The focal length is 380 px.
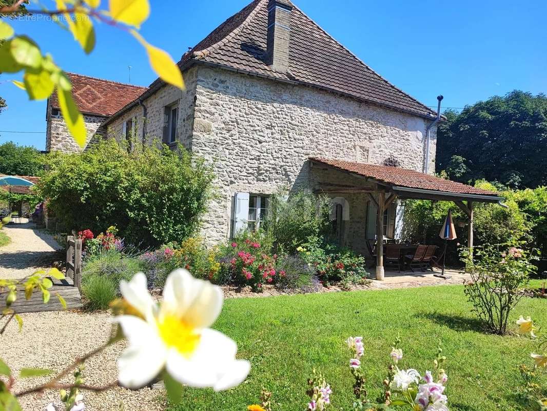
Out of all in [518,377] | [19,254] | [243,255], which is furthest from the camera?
[19,254]

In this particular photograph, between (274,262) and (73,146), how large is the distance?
13.9m

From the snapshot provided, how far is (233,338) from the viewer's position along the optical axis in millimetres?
4828

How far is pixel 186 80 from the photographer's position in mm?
10719

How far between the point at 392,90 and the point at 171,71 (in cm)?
1602

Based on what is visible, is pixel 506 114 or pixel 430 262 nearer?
pixel 430 262

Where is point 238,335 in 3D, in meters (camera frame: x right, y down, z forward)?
(-0.46, 1.70, 4.93)

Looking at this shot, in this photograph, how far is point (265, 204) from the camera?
11508 mm

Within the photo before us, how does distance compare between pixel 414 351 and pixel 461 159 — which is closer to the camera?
pixel 414 351

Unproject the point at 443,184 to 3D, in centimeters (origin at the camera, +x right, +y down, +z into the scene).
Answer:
(565, -69, 1253)

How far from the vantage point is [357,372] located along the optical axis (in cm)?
191

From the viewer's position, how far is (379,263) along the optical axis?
10469mm

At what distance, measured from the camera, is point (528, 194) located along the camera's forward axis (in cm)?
1397

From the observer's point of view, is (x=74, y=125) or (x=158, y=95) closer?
(x=74, y=125)

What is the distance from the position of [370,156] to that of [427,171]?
3341 millimetres

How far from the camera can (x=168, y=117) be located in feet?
39.4

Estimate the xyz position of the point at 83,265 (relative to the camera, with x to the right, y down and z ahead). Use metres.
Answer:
(-3.83, 1.21, 7.57)

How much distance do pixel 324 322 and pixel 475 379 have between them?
2.25m

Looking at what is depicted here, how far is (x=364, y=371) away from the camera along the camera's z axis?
3.93 m

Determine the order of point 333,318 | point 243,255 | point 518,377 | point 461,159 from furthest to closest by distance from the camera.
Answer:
point 461,159
point 243,255
point 333,318
point 518,377

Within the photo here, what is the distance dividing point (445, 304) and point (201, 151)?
6.97 meters

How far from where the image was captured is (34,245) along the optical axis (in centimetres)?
1289

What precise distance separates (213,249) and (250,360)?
17.6ft
